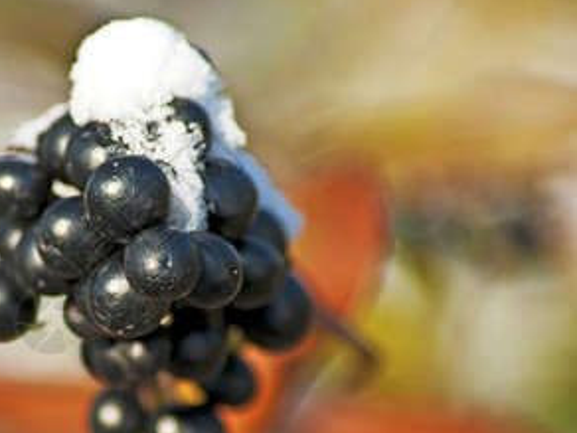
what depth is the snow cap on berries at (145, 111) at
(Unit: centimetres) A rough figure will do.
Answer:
12 centimetres
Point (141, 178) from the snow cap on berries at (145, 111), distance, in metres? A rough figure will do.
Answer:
0.01 metres
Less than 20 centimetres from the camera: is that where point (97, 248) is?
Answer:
yes
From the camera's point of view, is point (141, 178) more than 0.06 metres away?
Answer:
yes
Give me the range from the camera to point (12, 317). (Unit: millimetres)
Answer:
125 millimetres
